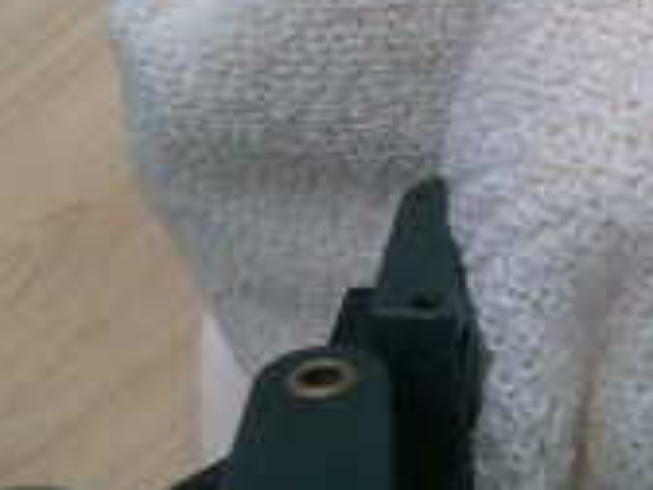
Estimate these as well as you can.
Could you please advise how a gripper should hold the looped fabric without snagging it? Pinch a fold gently, without dragging.
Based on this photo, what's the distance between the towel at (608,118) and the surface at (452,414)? 31 millimeters.
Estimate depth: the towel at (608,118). 76 millimeters.
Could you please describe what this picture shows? A black gripper is pressed against a pale, looped-texture cloth, with a light wood-grain surface visible on the left.
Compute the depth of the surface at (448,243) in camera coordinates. 88 millimeters.
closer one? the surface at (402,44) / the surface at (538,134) The surface at (538,134).
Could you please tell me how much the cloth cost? I'm sorry, but I can't tell its price from the photo.
